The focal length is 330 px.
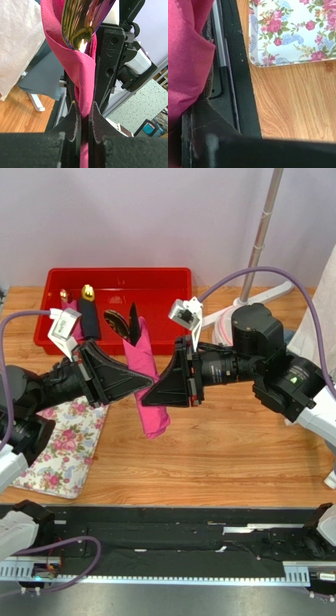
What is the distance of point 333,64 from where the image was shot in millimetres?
509

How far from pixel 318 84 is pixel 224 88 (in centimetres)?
14.7

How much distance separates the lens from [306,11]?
0.546m

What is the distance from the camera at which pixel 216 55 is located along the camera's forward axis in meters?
0.582

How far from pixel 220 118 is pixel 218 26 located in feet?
1.721

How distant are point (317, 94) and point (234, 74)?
13.7 cm

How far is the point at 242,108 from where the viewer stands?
1.770 feet

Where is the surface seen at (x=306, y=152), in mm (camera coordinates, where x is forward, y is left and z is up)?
(36, -5, -7)

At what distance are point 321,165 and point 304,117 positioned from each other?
1.542 ft

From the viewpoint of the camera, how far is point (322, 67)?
0.514 meters

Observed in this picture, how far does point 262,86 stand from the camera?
53.8 centimetres

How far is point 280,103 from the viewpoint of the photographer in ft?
1.703

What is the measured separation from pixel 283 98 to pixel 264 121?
4.4 cm

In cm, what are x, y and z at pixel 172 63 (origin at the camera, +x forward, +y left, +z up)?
(9.8, 2.4, 0.6)

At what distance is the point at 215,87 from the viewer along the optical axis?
1.843 feet

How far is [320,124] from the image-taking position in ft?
1.608

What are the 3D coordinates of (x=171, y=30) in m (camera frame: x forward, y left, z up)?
(0.094, 0.023, 0.016)

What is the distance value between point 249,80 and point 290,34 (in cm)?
9.6
